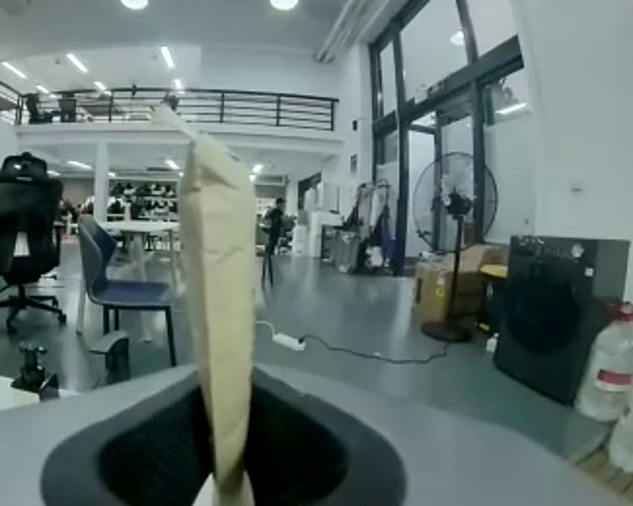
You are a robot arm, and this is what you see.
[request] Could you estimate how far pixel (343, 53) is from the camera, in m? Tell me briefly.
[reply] The camera sees pixel (343, 53) at a depth of 5.62 m.
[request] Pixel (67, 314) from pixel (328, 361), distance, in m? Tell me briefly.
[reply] Pixel (67, 314) and pixel (328, 361) are 1.92 m apart.
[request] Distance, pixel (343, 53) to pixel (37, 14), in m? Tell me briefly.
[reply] The direct distance between pixel (343, 53) and pixel (37, 14) works out to 7.08 m.
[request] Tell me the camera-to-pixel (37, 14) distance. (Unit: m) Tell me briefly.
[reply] Pixel (37, 14) is at a depth of 3.30 m.
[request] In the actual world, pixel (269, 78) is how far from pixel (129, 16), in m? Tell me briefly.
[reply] The segment joining pixel (269, 78) and pixel (129, 16) has a length of 3.51 m.
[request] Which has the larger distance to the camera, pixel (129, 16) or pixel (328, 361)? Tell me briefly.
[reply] Between pixel (129, 16) and pixel (328, 361), the greater distance from the camera belongs to pixel (129, 16).
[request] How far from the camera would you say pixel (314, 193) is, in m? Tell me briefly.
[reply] Along the camera's viewing axis, pixel (314, 193) is 6.54 m out.
